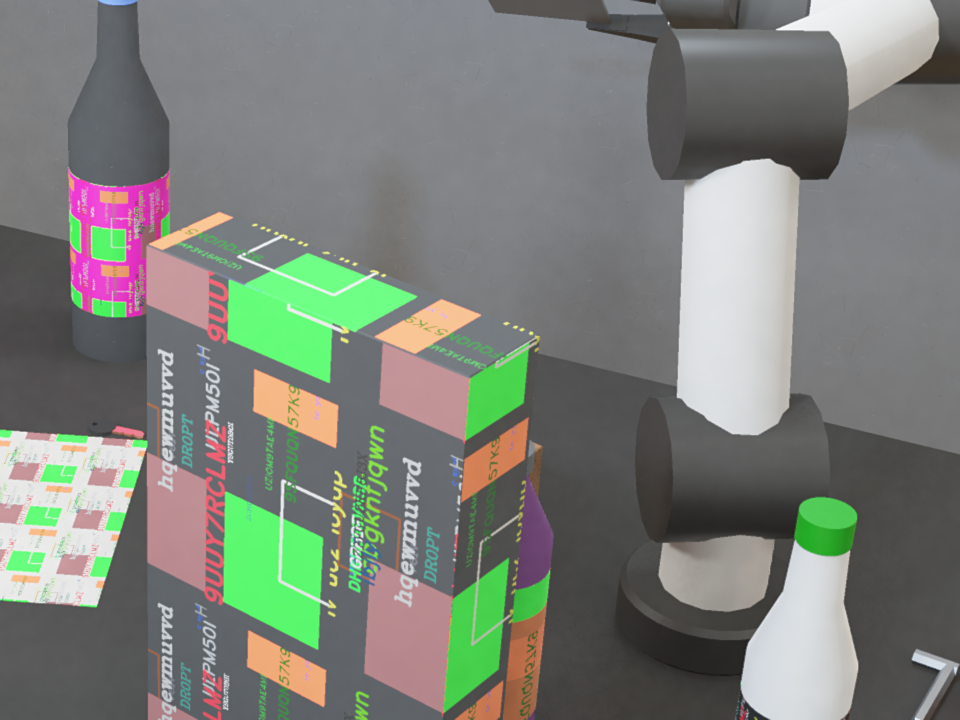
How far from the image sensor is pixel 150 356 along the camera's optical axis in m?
1.125

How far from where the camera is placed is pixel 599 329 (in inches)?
82.23

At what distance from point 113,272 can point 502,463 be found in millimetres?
645

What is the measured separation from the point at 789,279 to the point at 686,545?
0.182m

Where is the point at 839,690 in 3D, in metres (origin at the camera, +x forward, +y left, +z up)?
(1.118, -0.190, -0.175)

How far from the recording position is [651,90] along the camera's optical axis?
1.322m

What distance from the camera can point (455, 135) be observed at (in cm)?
205.2

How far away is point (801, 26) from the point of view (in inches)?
54.87

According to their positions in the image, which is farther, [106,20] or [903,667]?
[106,20]

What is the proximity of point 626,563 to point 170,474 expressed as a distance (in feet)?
1.206

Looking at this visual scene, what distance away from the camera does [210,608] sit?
3.842 ft

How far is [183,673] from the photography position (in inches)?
47.50

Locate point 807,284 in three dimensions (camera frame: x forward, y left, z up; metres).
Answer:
(1.988, -0.308, 0.071)

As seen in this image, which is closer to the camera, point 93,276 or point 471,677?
point 471,677

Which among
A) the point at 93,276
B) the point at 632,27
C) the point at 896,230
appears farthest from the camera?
the point at 896,230

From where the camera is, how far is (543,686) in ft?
4.353

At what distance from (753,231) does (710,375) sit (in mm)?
93
